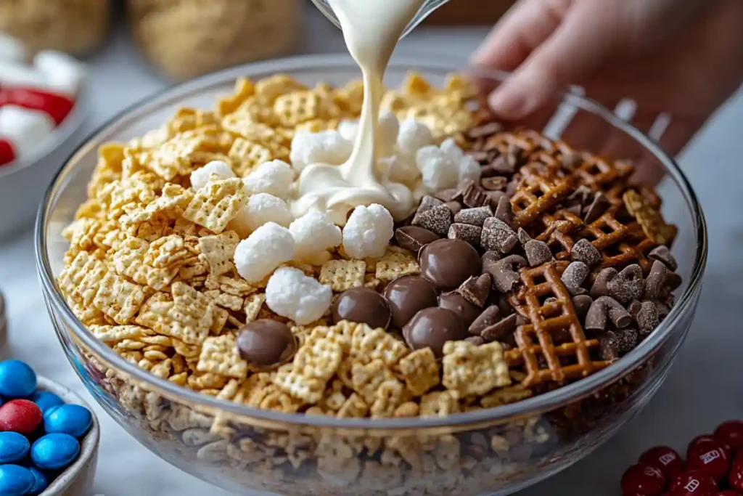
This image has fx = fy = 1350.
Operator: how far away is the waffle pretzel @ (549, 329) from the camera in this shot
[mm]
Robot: 387 mm
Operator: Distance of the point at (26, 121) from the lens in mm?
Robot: 549 mm
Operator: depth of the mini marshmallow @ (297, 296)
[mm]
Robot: 388 mm
